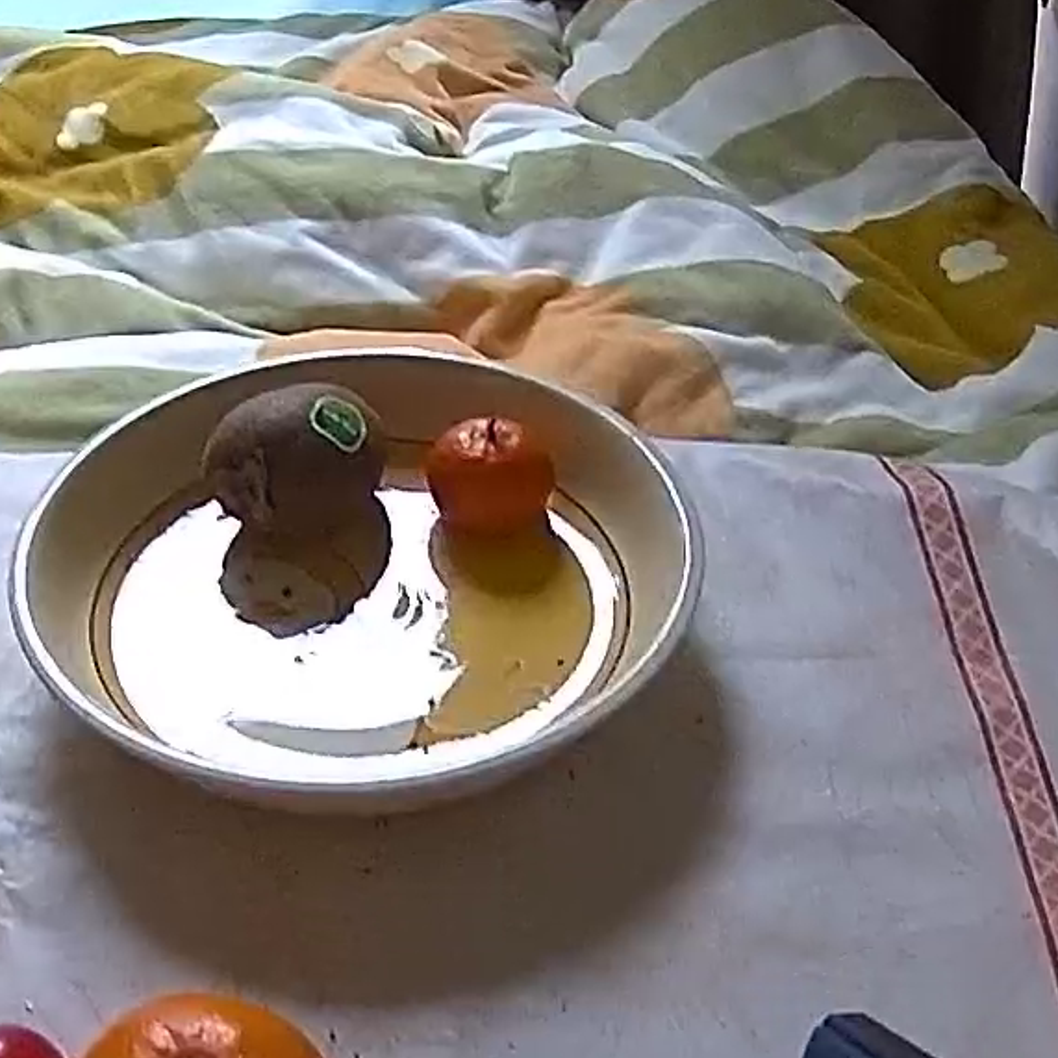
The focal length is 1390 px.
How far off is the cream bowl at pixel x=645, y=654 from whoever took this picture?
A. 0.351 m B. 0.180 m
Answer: A. 0.351 m
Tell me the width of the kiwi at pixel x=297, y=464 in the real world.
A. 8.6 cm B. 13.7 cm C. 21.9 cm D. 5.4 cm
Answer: D. 5.4 cm
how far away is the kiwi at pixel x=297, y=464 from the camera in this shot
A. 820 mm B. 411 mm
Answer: B. 411 mm
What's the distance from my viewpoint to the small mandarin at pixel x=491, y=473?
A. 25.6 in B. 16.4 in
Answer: B. 16.4 in
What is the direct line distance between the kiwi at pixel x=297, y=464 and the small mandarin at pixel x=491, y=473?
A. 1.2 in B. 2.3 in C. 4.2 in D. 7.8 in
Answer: B. 2.3 in
